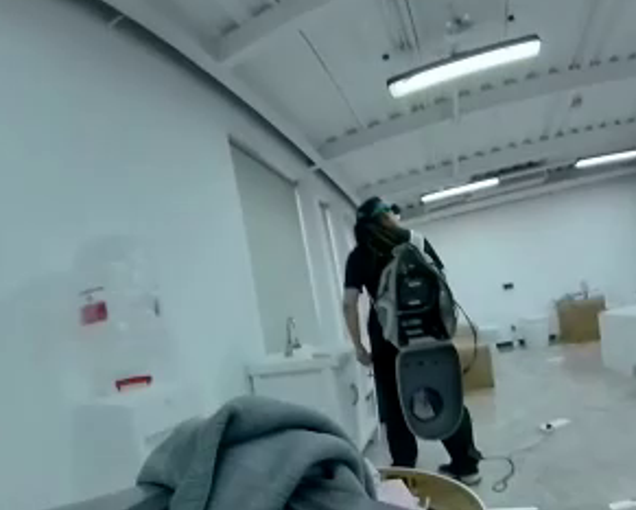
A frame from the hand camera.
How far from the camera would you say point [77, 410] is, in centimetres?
about 72.9 centimetres
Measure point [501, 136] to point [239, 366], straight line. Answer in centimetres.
about 429.4 centimetres
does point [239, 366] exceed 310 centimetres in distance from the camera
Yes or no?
no
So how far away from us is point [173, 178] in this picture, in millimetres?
about 1560 millimetres
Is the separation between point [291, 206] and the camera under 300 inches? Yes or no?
yes
